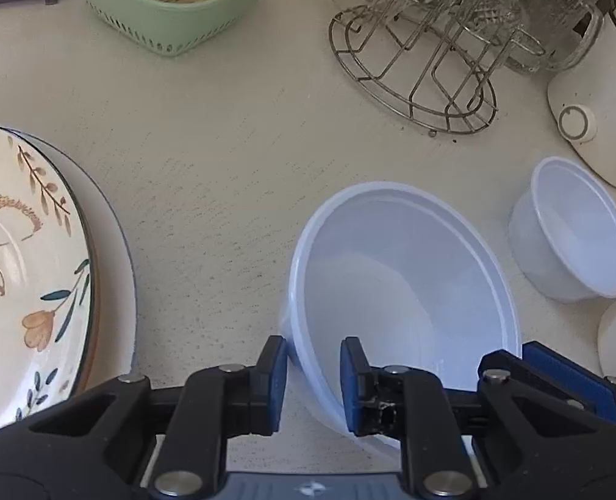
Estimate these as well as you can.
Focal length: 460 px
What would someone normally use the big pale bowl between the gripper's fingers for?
It is normally used for holding or mixing food.

Say how far the large pale-blue plastic bowl at [401, 298] is from point [149, 14].
around 22.7 cm

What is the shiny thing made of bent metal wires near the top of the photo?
It is a metal wire rack.

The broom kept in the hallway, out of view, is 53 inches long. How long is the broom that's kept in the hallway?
The broom is 53 inches long.

Is the camera more than 20 cm away from point [149, 14]?
yes

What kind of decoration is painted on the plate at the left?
Flowers and leafy sprigs

